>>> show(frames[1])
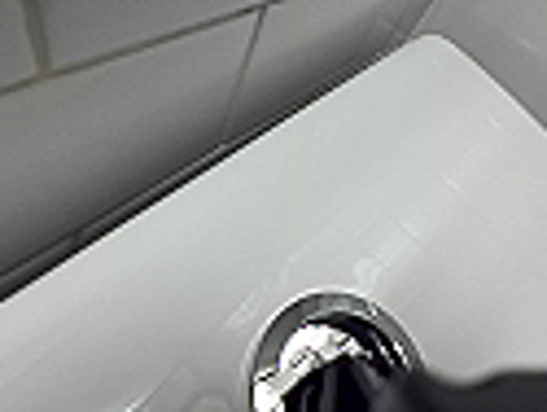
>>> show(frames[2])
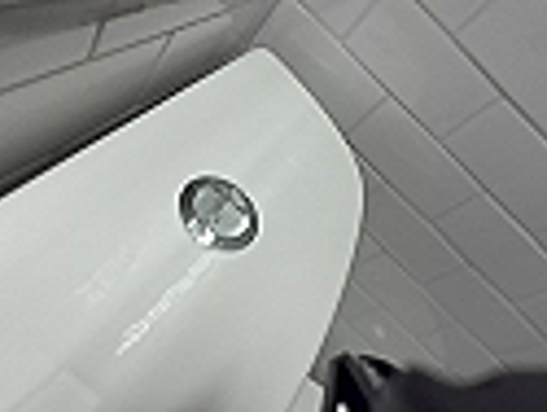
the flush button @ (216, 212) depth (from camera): 270 mm
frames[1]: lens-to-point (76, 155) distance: 134 mm
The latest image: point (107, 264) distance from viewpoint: 213 mm
